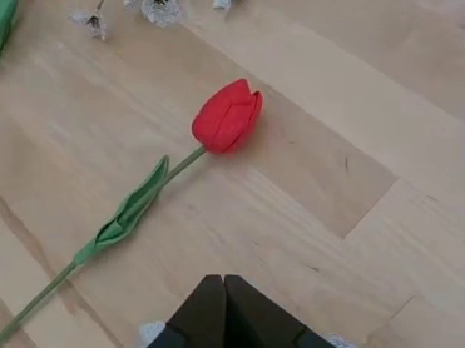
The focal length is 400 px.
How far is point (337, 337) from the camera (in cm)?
22.1
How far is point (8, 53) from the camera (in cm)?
34.3
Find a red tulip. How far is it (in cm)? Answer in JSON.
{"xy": [226, 117], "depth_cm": 23.7}
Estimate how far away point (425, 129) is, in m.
0.231
